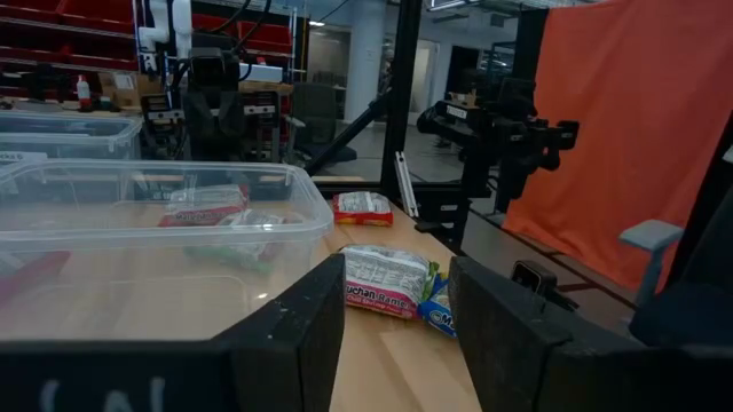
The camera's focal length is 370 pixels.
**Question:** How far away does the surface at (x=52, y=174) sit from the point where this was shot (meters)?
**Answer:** 0.319

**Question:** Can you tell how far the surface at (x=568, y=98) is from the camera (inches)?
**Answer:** 97.7

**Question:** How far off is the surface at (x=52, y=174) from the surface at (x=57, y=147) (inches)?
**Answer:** 7.5

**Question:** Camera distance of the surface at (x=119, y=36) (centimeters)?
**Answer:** 366.3

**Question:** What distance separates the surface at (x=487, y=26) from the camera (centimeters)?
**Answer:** 508.4

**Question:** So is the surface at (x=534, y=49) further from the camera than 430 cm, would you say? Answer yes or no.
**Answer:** no

